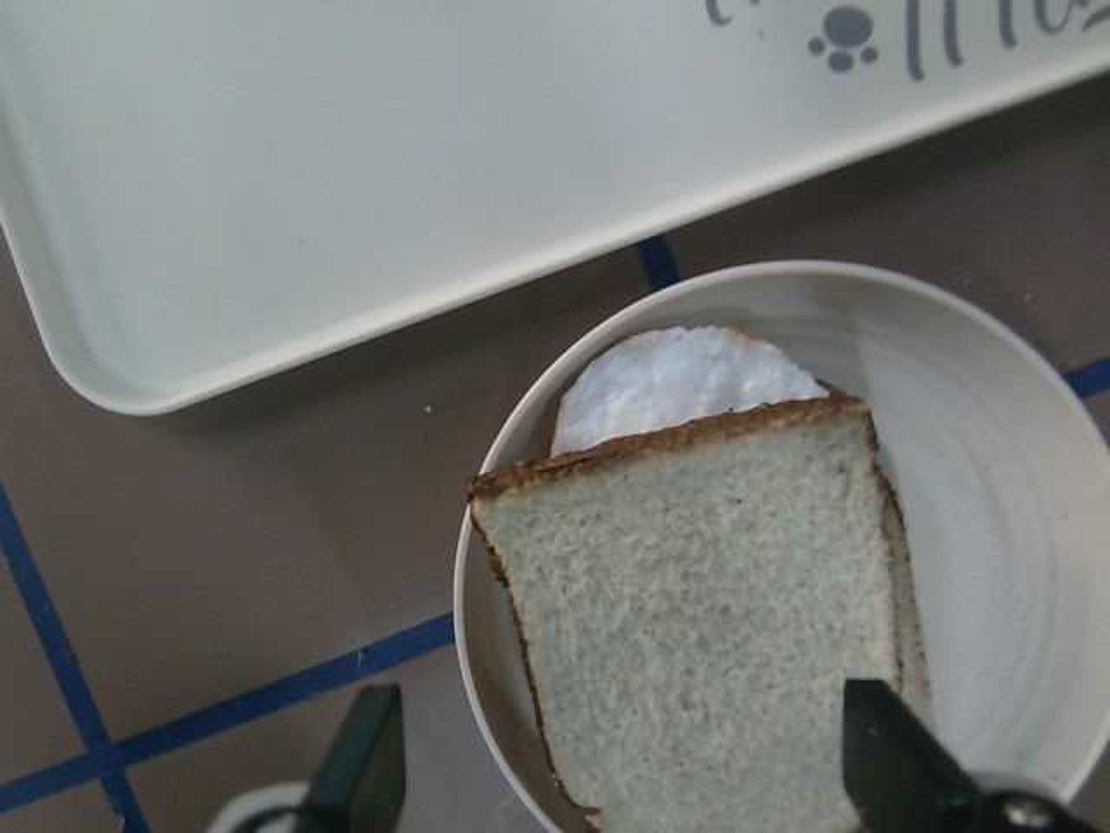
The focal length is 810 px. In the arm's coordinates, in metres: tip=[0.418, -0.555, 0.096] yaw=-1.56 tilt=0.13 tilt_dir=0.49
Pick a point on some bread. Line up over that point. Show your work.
Bread: at (711, 608)
Where the gripper would land: (616, 627)
Error right in the image ≈ 0.026 m
Error up in the image ≈ 0.005 m
Image right, in the arm's axes = (cos(yaw), sin(yaw)) = (cos(-1.56), sin(-1.56)) = (0.011, -1.000)
Image up, in the arm's axes = (-sin(yaw), cos(yaw)) = (1.000, 0.011)
Move = error right × image right + error up × image up = 0.026 × (0.011, -1.000) + 0.005 × (1.000, 0.011) = (0.005, -0.026) m
Goal = tip + move = (0.418, -0.555) + (0.005, -0.026) = (0.423, -0.581) m
Distance to move = √(0.005² + (-0.026)²) = 0.026 m
Lined up before moving (within 0.02 m)? 0.026 ≥ 0.02, so no
